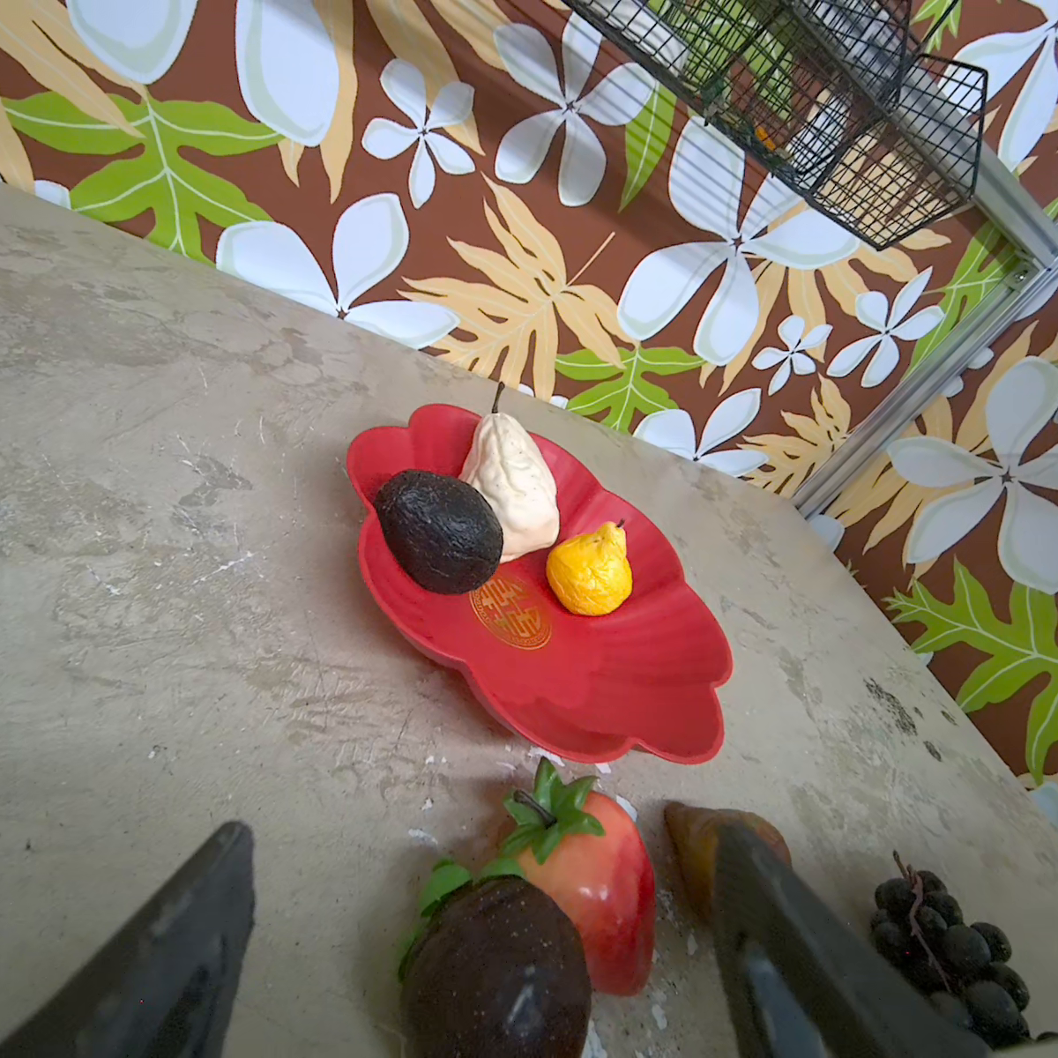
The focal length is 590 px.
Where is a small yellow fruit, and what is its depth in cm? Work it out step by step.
Pixel: (590, 578)
Edges: (577, 536), (610, 612)
Size in the image = sqrt((610 - 577)**2 + (612 - 536)**2) = 83 px
Actual size ~ 5.0 cm
Depth = focal length * actual size / size in the image = 590 * 5.0 / 83 = 35.5 cm
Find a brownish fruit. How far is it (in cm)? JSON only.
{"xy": [690, 824], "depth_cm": 29.6}
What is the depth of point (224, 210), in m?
0.506
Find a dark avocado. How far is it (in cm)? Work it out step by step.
Pixel: (443, 534)
Edges: (402, 471), (479, 587)
Size in the image = sqrt((479 - 402)**2 + (587 - 471)**2) = 139 px
Actual size ~ 7.3 cm
Depth = focal length * actual size / size in the image = 590 * 7.3 / 139 = 31.0 cm
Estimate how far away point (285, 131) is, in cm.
48.0
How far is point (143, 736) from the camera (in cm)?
22.0
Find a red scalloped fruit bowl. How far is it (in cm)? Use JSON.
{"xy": [607, 685], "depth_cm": 36.5}
